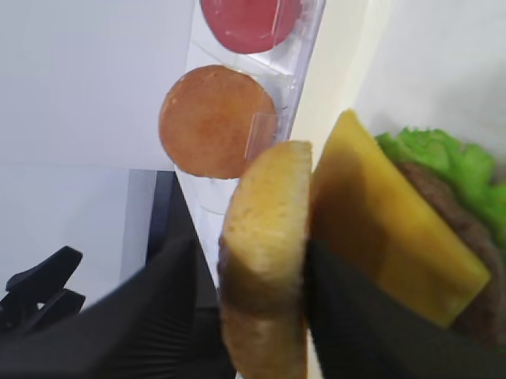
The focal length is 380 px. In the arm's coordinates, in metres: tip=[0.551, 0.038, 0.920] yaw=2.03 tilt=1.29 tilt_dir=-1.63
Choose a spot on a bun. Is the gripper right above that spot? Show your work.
Bun: pixel (264, 300)
Going straight down, the gripper lands at: (253, 256)
Offset right in the image: about 0.013 m
Offset up in the image: about -0.011 m
Image right, in the arm's axes = (cos(yaw), sin(yaw)) = (cos(2.03), sin(2.03)) = (-0.443, 0.896)
Image up, in the arm's axes = (-sin(yaw), cos(yaw)) = (-0.896, -0.443)
Move = offset right * image right + offset up * image up = 0.013 * (-0.443, 0.896) + (-0.011) * (-0.896, -0.443) = (0.004, 0.017) m
Goal = tip + move = (0.551, 0.038) + (0.004, 0.017) = (0.555, 0.055) m
Length of the move = sqrt(0.004^2 + 0.017^2) = 0.017 m
Lined up (within 0.02 m)? 0.017 < 0.02, so yes
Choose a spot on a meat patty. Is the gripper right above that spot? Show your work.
Meat patty: pixel (459, 220)
Going straight down, the gripper lands at: (253, 256)
Offset right in the image: about 0.027 m
Offset up in the image: about 0.011 m
Image right, in the arm's axes = (cos(yaw), sin(yaw)) = (cos(2.03), sin(2.03)) = (-0.443, 0.896)
Image up, in the arm's axes = (-sin(yaw), cos(yaw)) = (-0.896, -0.443)
Move = offset right * image right + offset up * image up = 0.027 * (-0.443, 0.896) + 0.011 * (-0.896, -0.443) = (-0.022, 0.019) m
Goal = tip + move = (0.551, 0.038) + (-0.022, 0.019) = (0.529, 0.057) m
Length of the move = sqrt((-0.022)^2 + 0.019^2) = 0.029 m
Lined up (within 0.02 m)? 0.029 >= 0.02, so no
